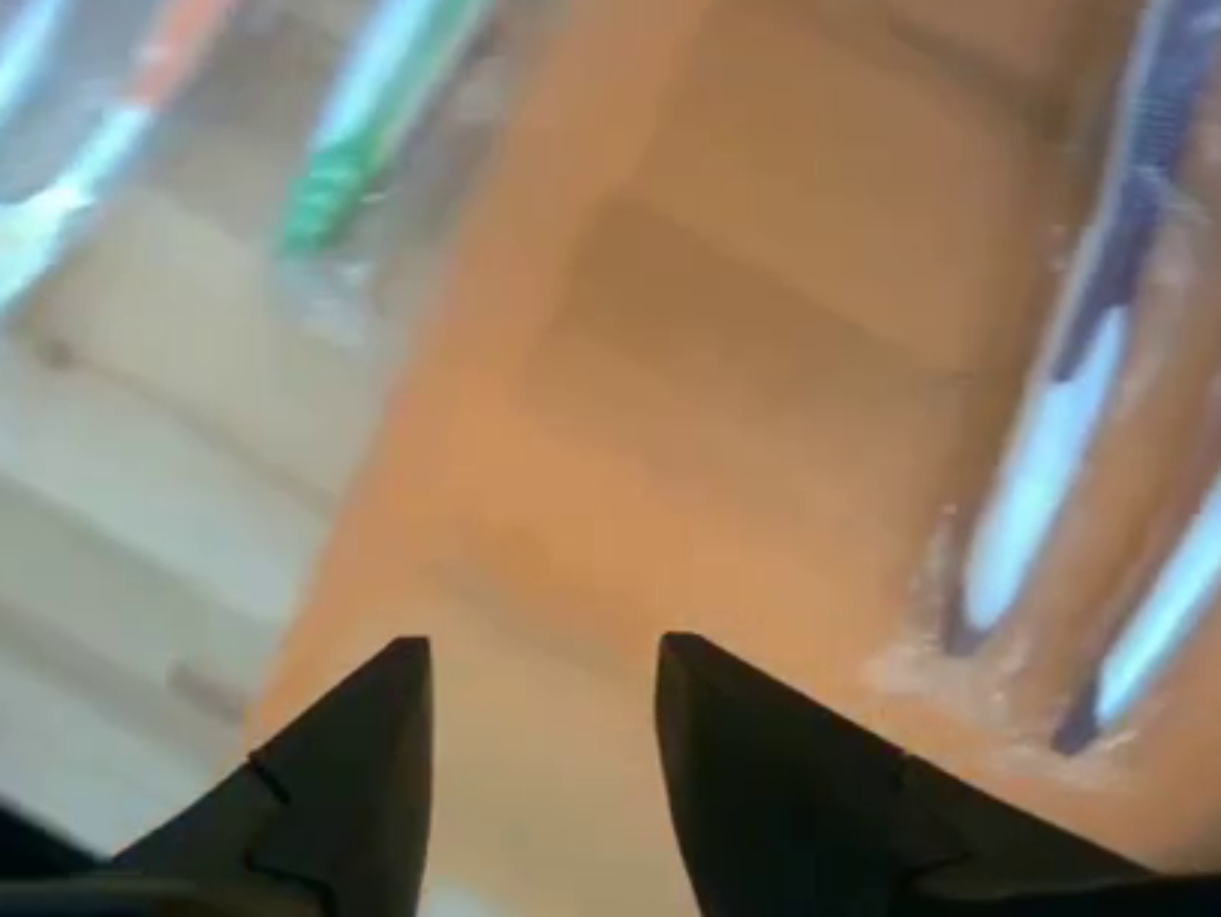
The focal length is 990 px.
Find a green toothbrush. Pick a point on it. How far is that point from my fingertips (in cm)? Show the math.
Where the fingertips would meet: at (569, 690), depth ≈ 10.9 cm
Green toothbrush: at (440, 34), depth ≈ 15.6 cm
Ahead = object depth - fingertip depth = 15.6 - 10.9 = 4.7 cm
Right of the fingertips ≈ -1.6 cm
Down from the fingertips ≈ -9.6 cm
Total distance = sqrt(ahead^2 + right^2 + down^2) = sqrt(4.7^2 + (-1.6)^2 + (-9.6)^2) = 10.8 cm
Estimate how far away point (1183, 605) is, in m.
0.166
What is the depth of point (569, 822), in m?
0.244
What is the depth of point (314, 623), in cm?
23.6
